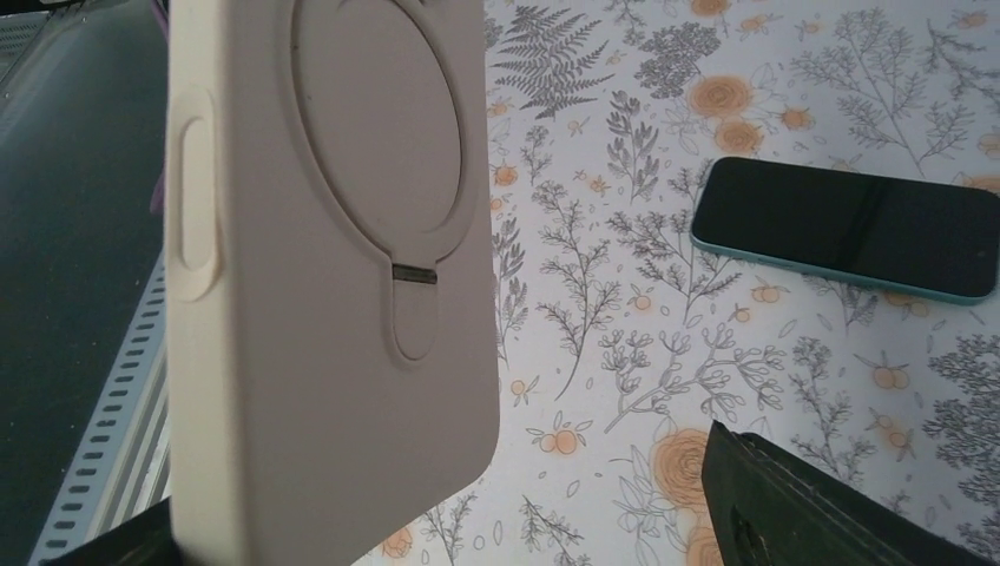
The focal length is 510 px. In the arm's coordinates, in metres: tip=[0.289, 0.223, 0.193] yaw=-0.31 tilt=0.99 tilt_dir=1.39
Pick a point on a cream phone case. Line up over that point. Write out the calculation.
Cream phone case: at (331, 333)
Going straight down, the gripper lands at: (591, 542)
Error right in the image ~ -0.019 m
Error up in the image ~ 0.014 m
Image right, in the arm's axes = (cos(yaw), sin(yaw)) = (cos(-0.31), sin(-0.31)) = (0.952, -0.305)
Image up, in the arm's axes = (-sin(yaw), cos(yaw)) = (0.305, 0.952)
Move = error right * image right + error up * image up = -0.019 * (0.952, -0.305) + 0.014 * (0.305, 0.952) = (-0.014, 0.019) m
Goal = tip + move = (0.289, 0.223) + (-0.014, 0.019) = (0.275, 0.242) m
Length of the move = sqrt((-0.014)**2 + 0.019**2) = 0.024 m
Lined up before moving (within 0.02 m)? 0.024 >= 0.02, so no
